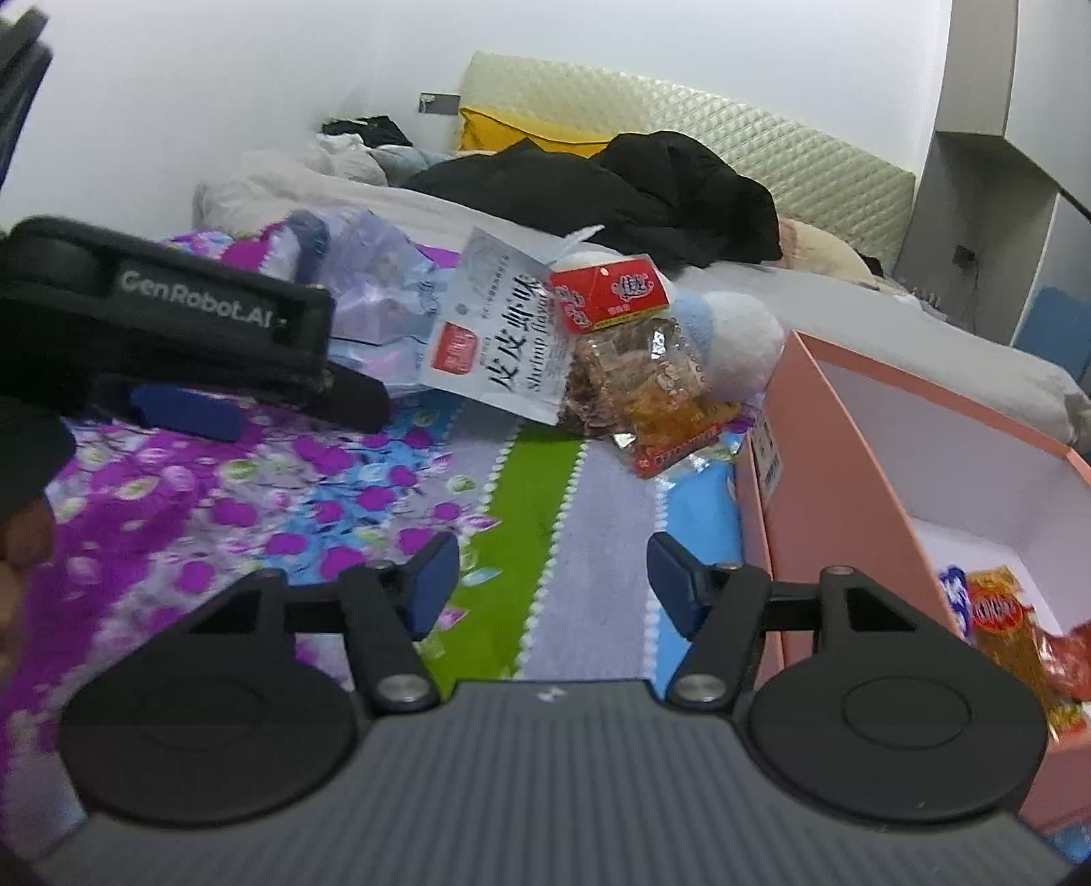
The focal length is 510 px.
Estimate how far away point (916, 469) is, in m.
0.327
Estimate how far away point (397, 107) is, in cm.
173.2
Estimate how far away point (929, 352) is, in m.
0.600
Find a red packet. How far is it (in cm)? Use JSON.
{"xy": [596, 296], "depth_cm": 36.2}
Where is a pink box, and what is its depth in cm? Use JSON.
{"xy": [903, 478], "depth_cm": 33.3}
